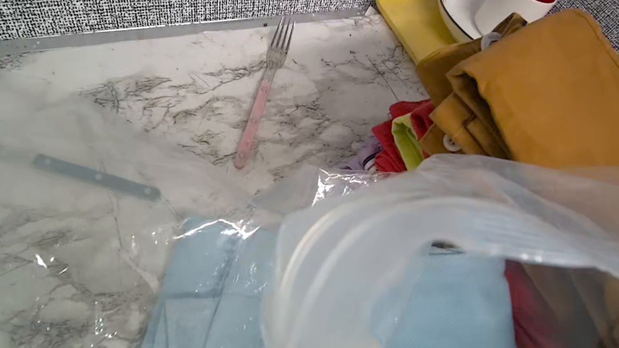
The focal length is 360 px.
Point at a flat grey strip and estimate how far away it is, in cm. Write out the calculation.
Pixel: (94, 176)
Opposite edges: (33, 159), (160, 196)
Apparent size = √((160 - 33)² + (196 - 159)²) = 132 px
Physical size ≈ 11.8 cm
Depth = focal length · physical size / apparent size = 360 · 11.8 / 132 = 32.2 cm
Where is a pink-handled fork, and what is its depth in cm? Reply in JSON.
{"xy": [264, 99], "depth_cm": 42.2}
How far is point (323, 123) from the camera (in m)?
0.43
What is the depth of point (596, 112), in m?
0.28
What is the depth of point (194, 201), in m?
0.34
